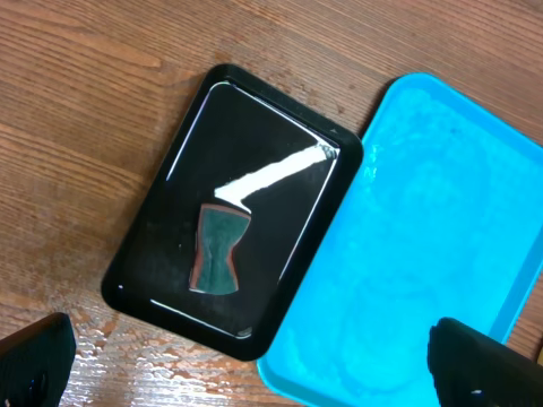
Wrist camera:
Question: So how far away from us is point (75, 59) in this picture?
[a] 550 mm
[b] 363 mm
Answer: [b]

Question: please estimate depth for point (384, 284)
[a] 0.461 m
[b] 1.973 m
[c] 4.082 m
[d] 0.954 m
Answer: [a]

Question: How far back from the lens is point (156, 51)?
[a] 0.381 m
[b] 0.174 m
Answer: [a]

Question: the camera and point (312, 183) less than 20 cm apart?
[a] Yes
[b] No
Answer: [b]

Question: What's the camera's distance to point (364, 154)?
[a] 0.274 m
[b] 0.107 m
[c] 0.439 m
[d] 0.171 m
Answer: [c]

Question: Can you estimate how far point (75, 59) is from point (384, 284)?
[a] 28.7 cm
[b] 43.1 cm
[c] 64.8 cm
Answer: [b]

